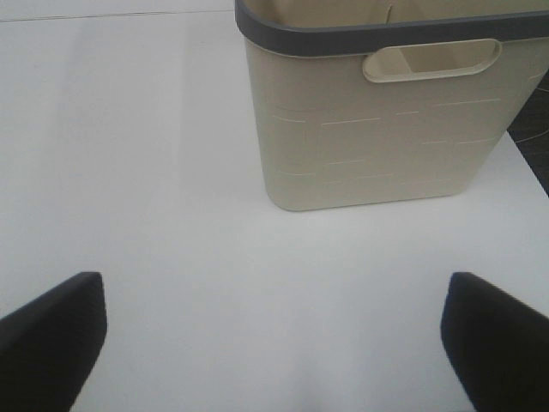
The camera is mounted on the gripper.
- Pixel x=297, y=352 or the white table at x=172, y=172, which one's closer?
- Pixel x=297, y=352 is the nearer one.
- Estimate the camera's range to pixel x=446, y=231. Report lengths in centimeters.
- Pixel x=446, y=231 sits about 42 cm away.
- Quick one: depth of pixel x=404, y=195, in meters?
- Looks like 0.43 m.
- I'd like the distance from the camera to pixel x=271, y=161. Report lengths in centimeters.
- About 38 cm.
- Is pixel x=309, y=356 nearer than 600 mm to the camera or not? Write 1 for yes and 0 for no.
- 1
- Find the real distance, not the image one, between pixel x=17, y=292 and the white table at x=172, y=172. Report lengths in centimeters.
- approx 18 cm
